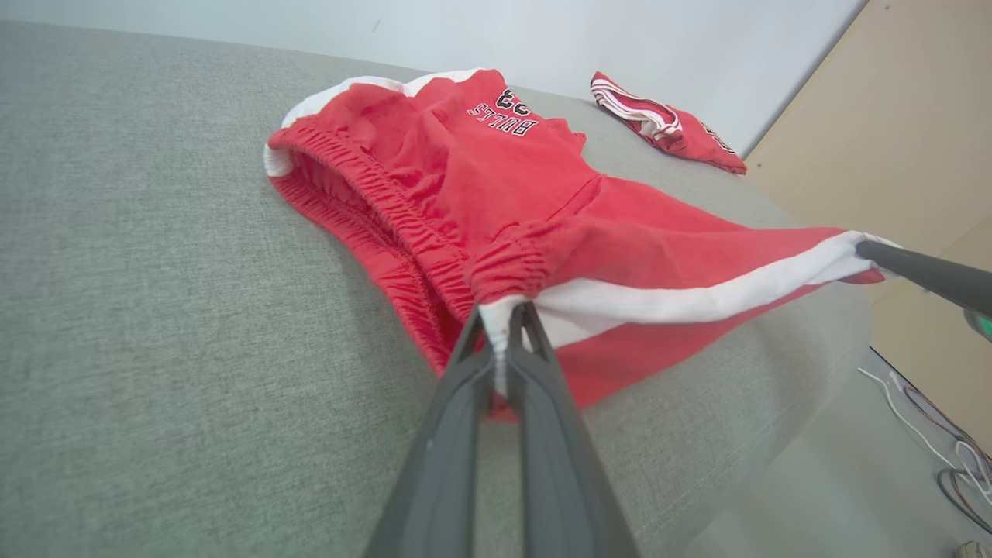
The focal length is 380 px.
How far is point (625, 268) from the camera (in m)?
0.130
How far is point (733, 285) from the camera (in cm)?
17.0
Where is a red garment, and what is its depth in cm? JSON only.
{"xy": [673, 130], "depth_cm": 44.7}
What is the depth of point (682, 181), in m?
0.421
